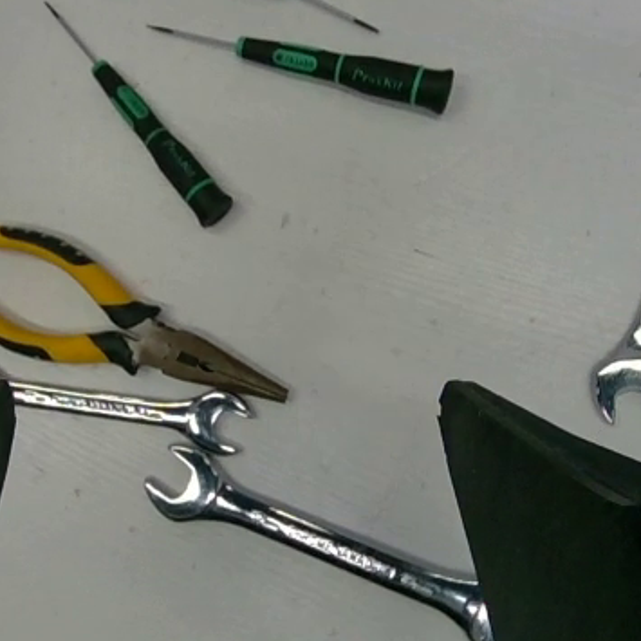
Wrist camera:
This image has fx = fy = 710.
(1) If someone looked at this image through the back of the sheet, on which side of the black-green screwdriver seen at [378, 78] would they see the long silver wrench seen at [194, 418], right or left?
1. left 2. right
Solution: 2. right
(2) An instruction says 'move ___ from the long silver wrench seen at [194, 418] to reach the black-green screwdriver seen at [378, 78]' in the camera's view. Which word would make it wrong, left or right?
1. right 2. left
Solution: 2. left
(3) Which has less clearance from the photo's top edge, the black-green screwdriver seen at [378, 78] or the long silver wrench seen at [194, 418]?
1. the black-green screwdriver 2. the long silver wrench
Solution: 1. the black-green screwdriver
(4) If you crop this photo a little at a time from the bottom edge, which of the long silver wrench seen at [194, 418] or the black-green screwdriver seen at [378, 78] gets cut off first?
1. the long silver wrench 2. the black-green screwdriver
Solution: 1. the long silver wrench
